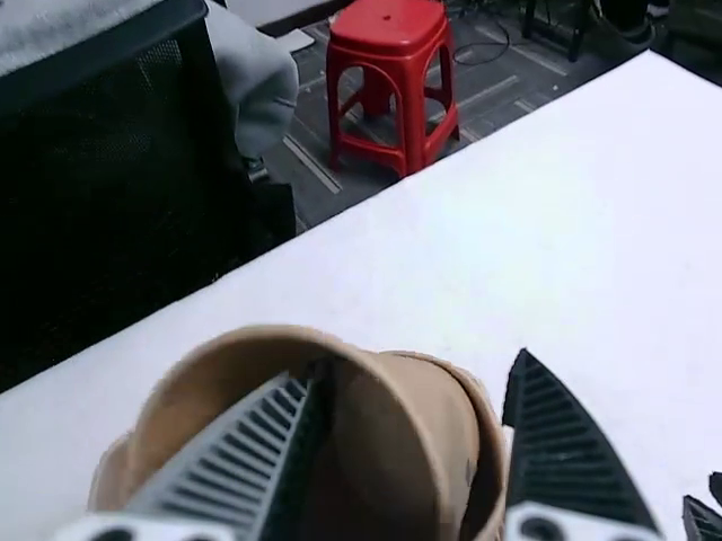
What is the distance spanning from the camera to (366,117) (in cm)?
140.6

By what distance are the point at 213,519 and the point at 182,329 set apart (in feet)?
0.961

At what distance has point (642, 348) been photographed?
33.1 centimetres

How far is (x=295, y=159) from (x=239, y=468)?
1328mm

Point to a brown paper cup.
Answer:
[396, 451]

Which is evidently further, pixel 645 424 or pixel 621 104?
pixel 621 104

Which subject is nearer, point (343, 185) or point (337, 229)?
point (337, 229)

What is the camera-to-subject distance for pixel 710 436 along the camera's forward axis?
302 mm

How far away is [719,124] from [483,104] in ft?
3.589

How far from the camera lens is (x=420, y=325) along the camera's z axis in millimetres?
349

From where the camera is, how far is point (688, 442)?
11.85 inches

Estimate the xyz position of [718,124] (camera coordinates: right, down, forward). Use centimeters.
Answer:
(30.4, -11.5, 42.2)

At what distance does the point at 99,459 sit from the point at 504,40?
5.416 feet

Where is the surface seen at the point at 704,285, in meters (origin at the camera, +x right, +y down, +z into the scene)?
(0.242, 0.015, 0.350)

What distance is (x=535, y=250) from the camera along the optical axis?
0.373 meters

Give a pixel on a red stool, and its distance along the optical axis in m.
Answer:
(396, 67), 1.085 m

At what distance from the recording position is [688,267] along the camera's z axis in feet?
1.176

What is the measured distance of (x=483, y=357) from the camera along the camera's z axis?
13.18 inches

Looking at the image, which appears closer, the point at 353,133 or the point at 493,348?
the point at 493,348
